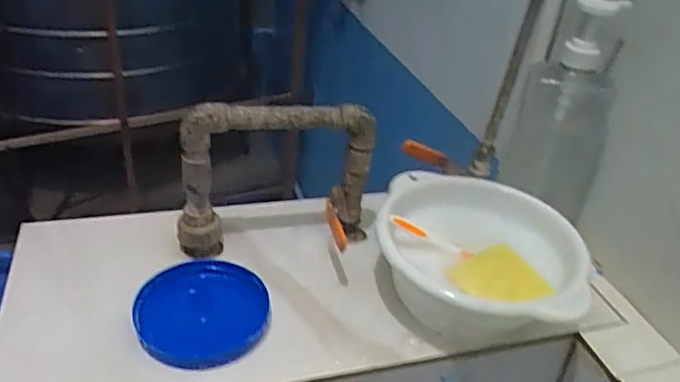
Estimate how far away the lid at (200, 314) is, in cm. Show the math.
Edge pixels: (132, 314), (270, 314)
True size ≈ 13.1 cm
Apparent size = 270 − 132 = 138 px
Focal length ≈ 570 px
Distance from the camera = focal length × true size / apparent size = 570 × 13.1 / 138 = 54.1 cm
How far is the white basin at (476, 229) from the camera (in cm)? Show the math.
Edge pixels: (380, 251), (589, 251)
True size ≈ 21.1 cm
Apparent size = 589 − 380 = 209 px
Distance from the camera = focal length × true size / apparent size = 570 × 21.1 / 209 = 57.5 cm
